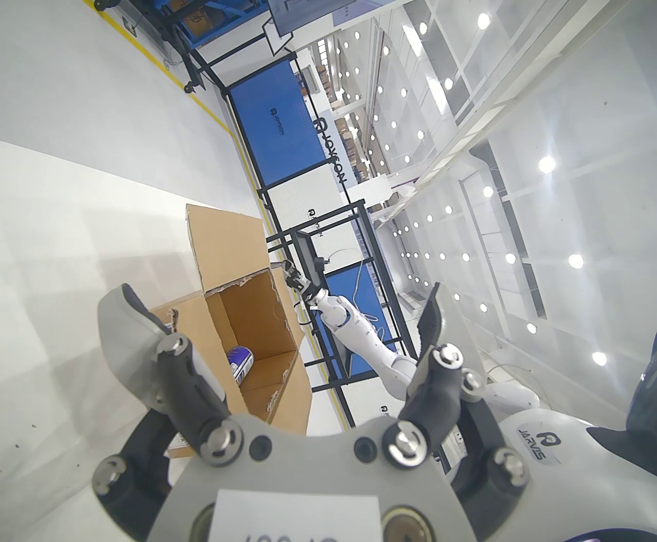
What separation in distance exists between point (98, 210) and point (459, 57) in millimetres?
5441

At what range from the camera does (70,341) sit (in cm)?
28.7

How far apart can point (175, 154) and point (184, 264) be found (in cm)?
171.4

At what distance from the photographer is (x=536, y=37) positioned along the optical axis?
2.75 m

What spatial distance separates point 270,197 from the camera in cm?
332.9

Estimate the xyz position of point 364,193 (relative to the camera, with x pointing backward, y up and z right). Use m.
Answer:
(-4.898, 1.639, 1.007)

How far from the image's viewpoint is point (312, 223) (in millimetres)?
1128

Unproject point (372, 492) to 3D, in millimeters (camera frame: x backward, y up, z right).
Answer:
(-49, -45, 12)

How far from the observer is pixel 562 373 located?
4.25 metres

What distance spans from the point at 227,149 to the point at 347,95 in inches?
149.29

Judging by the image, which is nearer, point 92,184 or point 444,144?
point 92,184

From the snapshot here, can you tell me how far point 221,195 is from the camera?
232.8cm

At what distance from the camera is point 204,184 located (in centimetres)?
209.0

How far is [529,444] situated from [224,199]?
8.274 feet

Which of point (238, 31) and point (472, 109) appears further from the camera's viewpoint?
point (472, 109)

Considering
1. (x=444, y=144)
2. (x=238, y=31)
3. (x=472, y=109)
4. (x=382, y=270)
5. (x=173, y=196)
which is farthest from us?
(x=444, y=144)

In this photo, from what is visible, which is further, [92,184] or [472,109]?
[472,109]

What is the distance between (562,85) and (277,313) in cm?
520.0

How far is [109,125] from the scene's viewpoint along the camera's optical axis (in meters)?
1.26

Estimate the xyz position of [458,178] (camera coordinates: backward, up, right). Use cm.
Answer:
(-497.9, 200.7, 299.2)

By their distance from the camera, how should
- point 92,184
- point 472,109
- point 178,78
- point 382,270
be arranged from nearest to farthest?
point 92,184
point 382,270
point 178,78
point 472,109

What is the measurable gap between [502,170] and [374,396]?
4499 millimetres

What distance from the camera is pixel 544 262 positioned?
4.15m
